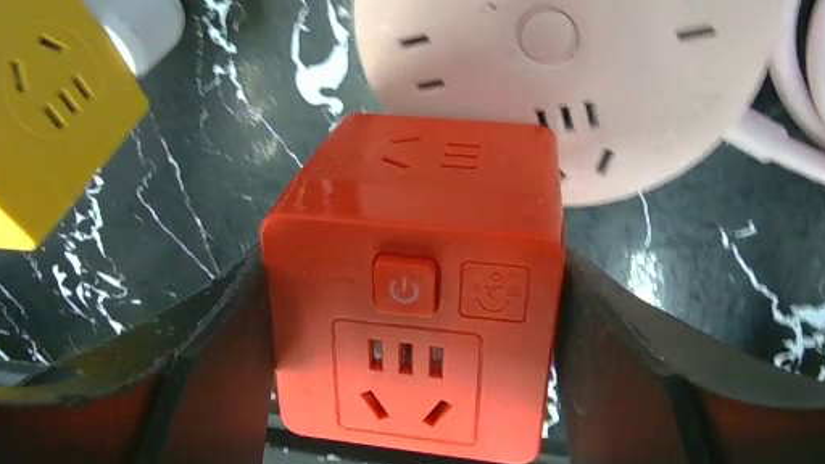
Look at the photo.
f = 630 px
[request] Would a line sliding down from the top of the photo reach the yellow cube located at 23,99 before the red cube plug located at 413,252?
A: no B: yes
[reply] B
[request] In photo terms, if a rope tied to the yellow cube located at 23,99 is pulled leftwards, does the yellow cube located at 23,99 move toward the centre or away from the centre?
A: away from the centre B: toward the centre
[reply] A
[request] Someone faces the lens and wants the yellow cube located at 23,99. Starting from the red cube plug located at 413,252, which way should they reach, their left or right?
A: right B: left
[reply] A
